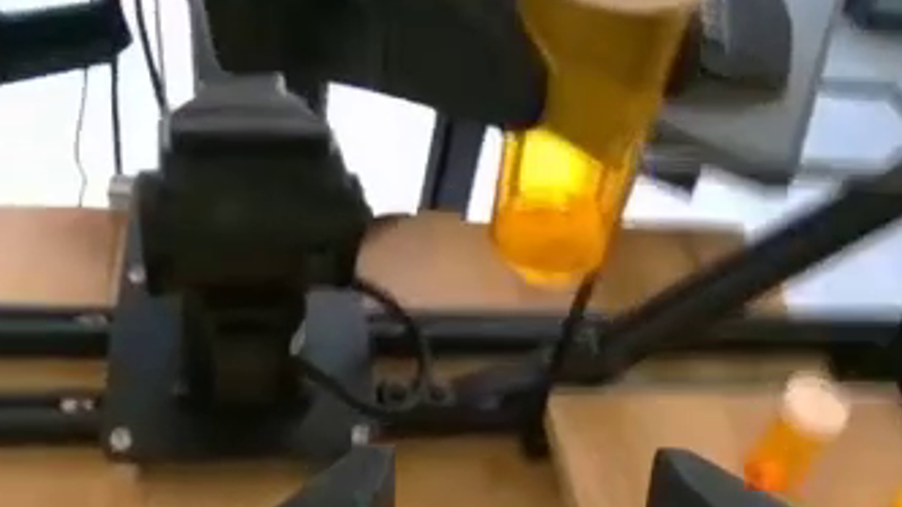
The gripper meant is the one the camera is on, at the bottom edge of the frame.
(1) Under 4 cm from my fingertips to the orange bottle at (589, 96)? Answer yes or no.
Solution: No.
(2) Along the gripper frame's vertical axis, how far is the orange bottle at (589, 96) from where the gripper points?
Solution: Up: 4.3 cm.
